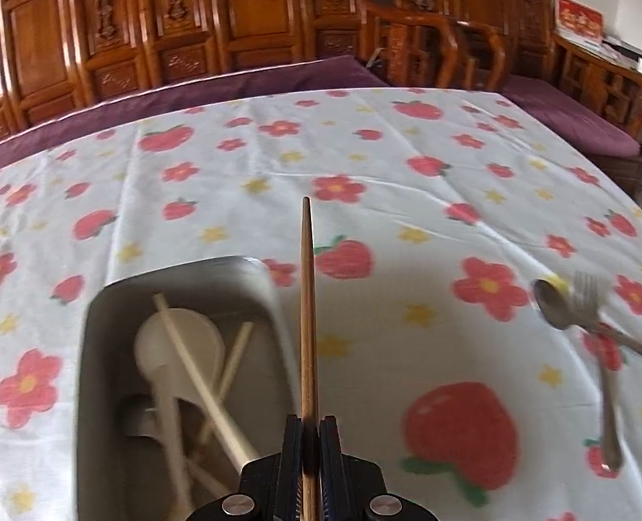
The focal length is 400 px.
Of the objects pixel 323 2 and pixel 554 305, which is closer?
pixel 554 305

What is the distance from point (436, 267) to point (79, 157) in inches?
20.48

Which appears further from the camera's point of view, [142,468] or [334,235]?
[334,235]

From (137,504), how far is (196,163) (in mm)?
383

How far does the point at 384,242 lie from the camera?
0.351 m

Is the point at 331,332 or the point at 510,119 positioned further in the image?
the point at 510,119

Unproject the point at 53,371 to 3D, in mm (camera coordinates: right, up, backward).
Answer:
(-207, -77, -246)

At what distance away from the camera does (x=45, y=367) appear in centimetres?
24.8

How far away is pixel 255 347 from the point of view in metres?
0.265

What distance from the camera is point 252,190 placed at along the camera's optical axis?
16.09 inches

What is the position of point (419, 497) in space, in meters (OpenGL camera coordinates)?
(0.058, -0.133, -0.191)

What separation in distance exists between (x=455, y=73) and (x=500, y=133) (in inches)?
11.22

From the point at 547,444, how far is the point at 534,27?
1.653 meters

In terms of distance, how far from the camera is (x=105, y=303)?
0.760 ft

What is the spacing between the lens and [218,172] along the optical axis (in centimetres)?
43.9

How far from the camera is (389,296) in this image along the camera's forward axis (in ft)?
0.997

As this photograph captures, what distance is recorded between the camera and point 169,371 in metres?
0.224

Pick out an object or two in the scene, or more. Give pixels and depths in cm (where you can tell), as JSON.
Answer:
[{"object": "metal box", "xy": [90, 356], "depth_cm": 20.5}, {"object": "slim brown chopstick", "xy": [307, 304]}]
